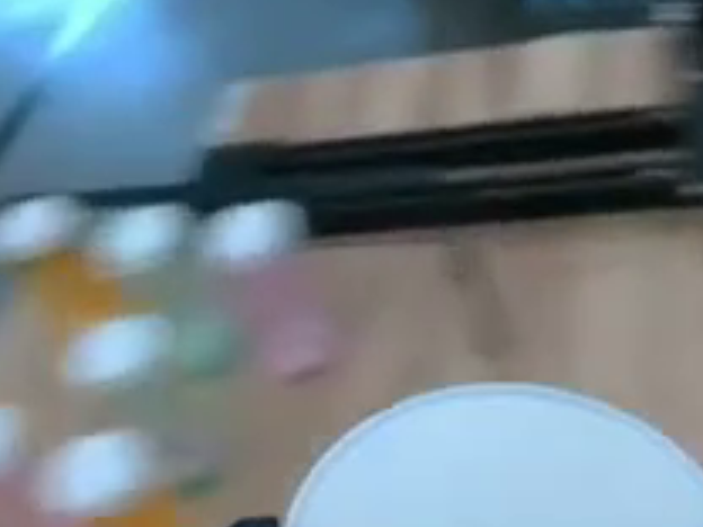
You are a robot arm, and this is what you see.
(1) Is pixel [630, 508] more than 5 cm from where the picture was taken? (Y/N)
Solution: Y
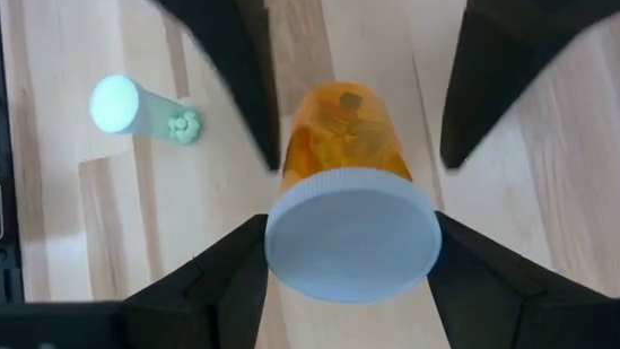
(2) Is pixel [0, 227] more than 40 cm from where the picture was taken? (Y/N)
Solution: N
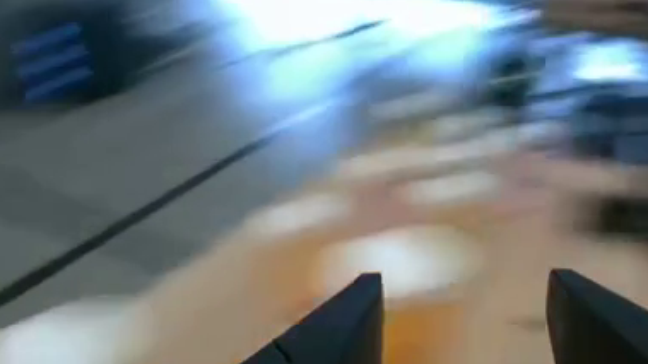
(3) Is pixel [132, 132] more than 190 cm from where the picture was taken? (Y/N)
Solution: Y
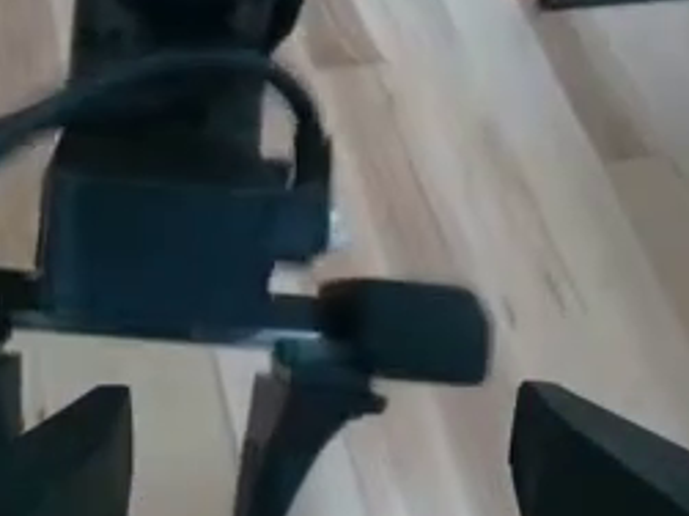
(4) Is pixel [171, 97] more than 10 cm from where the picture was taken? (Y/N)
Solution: Y
